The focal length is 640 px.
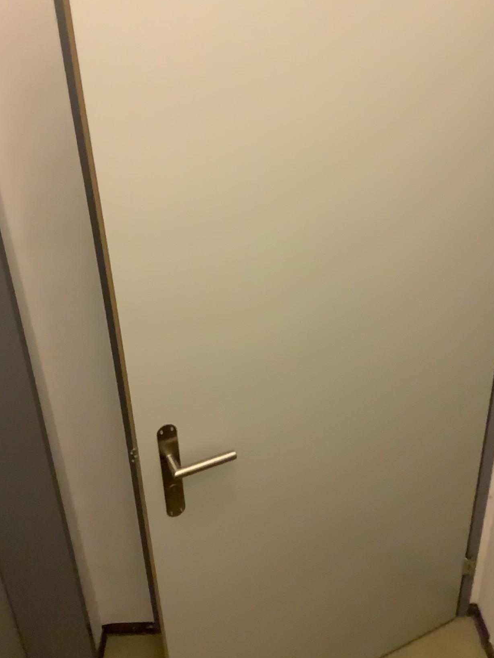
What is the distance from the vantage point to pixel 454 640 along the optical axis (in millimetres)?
2017

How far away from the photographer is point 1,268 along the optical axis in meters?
1.34

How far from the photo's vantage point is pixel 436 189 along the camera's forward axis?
1.28 metres

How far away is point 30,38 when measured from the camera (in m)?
1.22

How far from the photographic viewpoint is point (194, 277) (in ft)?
3.70

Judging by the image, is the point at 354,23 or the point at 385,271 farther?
the point at 385,271

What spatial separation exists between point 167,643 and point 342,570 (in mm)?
481

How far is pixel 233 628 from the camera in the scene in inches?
63.2

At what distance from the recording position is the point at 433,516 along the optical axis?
1.78m

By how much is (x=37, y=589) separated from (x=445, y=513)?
44.7 inches

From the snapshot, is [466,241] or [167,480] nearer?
[167,480]

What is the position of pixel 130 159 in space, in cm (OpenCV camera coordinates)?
(-18, -26, 98)

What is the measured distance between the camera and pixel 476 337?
154cm

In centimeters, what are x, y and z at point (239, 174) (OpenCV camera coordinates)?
(-1, -26, 108)

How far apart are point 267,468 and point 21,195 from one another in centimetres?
79

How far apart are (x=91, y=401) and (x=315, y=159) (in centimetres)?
89

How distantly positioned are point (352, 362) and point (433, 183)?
0.41 metres

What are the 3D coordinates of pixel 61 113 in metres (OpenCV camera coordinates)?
(-0.38, -0.44, 1.31)

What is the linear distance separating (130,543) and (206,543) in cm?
55

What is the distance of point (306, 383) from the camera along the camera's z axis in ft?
4.43

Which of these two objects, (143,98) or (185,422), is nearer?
(143,98)

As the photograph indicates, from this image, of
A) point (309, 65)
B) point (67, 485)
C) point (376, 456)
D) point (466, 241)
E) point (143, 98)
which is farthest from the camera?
point (67, 485)

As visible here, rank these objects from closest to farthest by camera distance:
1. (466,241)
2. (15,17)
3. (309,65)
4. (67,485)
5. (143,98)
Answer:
(143,98)
(309,65)
(15,17)
(466,241)
(67,485)
